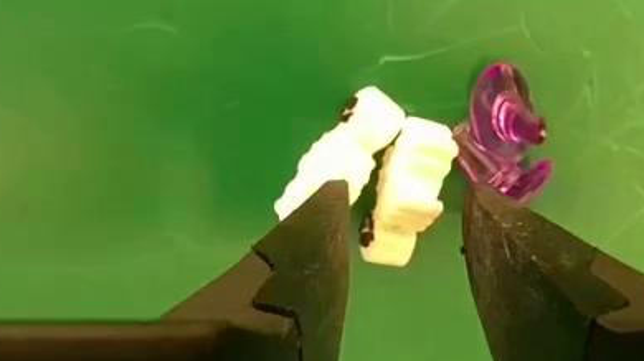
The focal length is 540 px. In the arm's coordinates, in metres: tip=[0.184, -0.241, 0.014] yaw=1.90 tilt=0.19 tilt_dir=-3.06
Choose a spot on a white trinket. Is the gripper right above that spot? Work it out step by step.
White trinket: pixel (402, 193)
Where the gripper would land: (415, 199)
Offset right in the picture ≈ -0.003 m
Offset up in the picture ≈ 0.002 m
Picture right, in the arm's axes = (cos(yaw), sin(yaw)) = (cos(1.90), sin(1.90)) = (-0.323, 0.946)
Picture up, in the arm's axes = (-sin(yaw), cos(yaw)) = (-0.946, -0.323)
Move = offset right · picture right + offset up · picture up = -0.003 · (-0.323, 0.946) + 0.002 · (-0.946, -0.323) = (-0.001, -0.003) m
New position = tip + move = (0.184, -0.241) + (-0.001, -0.003) = (0.183, -0.244) m
Length of the move = √((-0.001)² + (-0.003)²) = 0.003 m
Lined up (within 0.02 m)? 0.003 < 0.02, so yes
